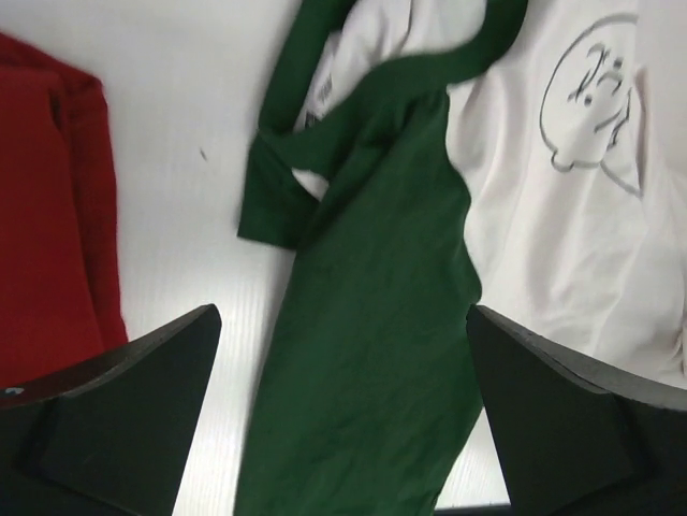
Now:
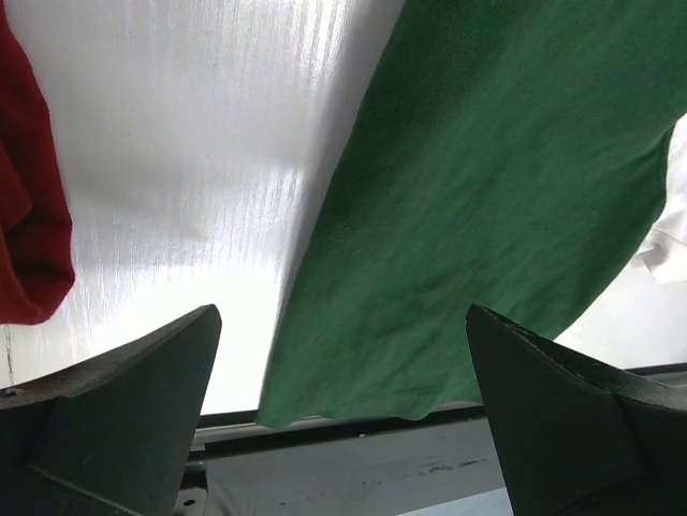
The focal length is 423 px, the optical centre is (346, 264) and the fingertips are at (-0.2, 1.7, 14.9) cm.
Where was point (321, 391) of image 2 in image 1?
[276, 509]
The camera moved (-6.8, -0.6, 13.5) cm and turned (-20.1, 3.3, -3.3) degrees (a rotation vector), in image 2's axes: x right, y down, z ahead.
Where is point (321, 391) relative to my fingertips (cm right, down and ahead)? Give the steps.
Same point in image 1: (276, 509)
Lens distortion: small
Without the rotation = (276, 509) rotated by (20.1, -3.3, 3.3) degrees = (252, 336)
Shift in x = 252 - 321 = -69 px
Pixels from centre = 252 - 346 = -94 px
Depth = (focal length × move right - pixels from centre × move ahead) / shift = (423 × (-6.8) - (-94) × 13.5) / (-69) = (-2876.4 - (-1269)) / (-69) = -1607.4 / (-69) = 23.3 cm
Right of the camera = (x - centre x) × depth / focal length = (321 - 346) × 23.3 / 423 = -1.4 cm
Down from the camera = (y - centre y) × depth / focal length = (391 - 264) × 23.3 / 423 = 7.0 cm
From the fingertips = (right, down, depth) - fingertips = (-1.4, 7.0, 23.3) - (-0.2, 1.7, 14.9) = (-1.2, 5.3, 8.4) cm
Is that point where the fingertips would close? no
